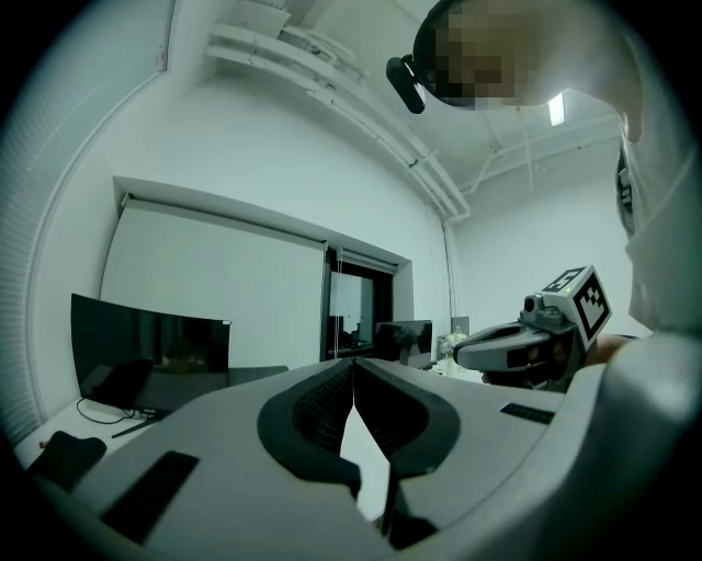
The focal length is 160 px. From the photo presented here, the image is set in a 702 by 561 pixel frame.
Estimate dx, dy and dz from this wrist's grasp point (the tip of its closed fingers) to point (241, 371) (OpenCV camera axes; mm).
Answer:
(-476, 351, 464)

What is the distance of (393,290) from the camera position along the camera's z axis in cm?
174.3

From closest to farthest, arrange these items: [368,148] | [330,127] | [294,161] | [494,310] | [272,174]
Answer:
[272,174]
[294,161]
[330,127]
[368,148]
[494,310]

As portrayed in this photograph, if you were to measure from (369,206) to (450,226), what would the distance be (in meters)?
1.92

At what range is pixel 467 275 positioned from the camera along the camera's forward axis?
2.27 metres

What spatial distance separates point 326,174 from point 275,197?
19.42 inches

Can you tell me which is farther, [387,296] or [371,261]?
[387,296]

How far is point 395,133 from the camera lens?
140.2 cm

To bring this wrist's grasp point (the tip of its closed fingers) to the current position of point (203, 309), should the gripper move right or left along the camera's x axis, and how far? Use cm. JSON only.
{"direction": "left", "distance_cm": 78.4}

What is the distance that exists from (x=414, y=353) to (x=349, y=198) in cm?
127.8

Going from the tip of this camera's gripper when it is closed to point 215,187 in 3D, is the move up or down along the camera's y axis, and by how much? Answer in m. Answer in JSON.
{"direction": "up", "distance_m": 0.528}

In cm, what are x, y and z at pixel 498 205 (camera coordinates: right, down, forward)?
(232.2, -114.5, 197.9)

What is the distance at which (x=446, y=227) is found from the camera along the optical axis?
247.2cm

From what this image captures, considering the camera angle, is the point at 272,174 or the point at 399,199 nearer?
the point at 272,174

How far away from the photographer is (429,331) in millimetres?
1214

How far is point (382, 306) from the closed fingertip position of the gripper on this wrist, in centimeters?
168.9

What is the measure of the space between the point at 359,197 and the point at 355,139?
0.84m

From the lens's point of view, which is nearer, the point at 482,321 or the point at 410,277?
the point at 410,277

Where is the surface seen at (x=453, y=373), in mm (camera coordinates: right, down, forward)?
(684, 643, 917)

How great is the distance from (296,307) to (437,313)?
5.382 ft

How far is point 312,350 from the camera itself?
1037mm

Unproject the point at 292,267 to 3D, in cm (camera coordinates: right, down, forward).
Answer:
(-38.5, -6.4, 103.8)

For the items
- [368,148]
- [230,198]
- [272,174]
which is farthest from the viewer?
[368,148]

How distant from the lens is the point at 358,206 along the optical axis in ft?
4.24

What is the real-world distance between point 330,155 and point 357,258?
93.2 cm

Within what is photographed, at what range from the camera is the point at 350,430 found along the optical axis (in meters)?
0.57

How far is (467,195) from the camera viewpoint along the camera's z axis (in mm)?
2380
